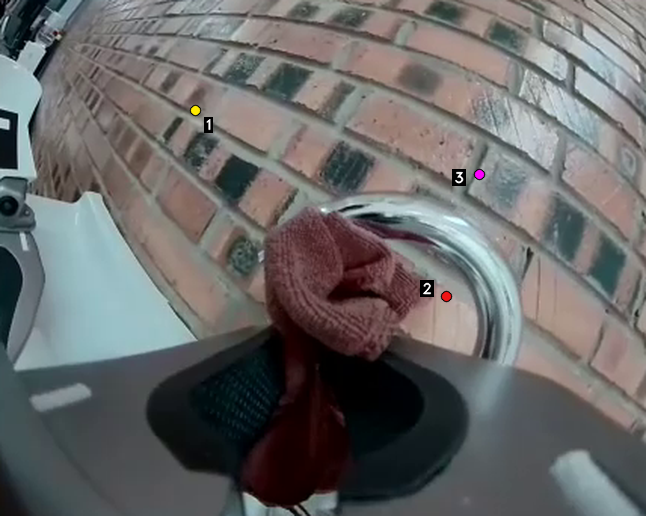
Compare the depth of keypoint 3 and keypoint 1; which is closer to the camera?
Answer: The nearer one is keypoint 3.
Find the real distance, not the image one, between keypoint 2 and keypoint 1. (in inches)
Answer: It comes to 14.1 inches.
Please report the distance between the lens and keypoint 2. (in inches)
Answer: 6.9 inches from the camera.
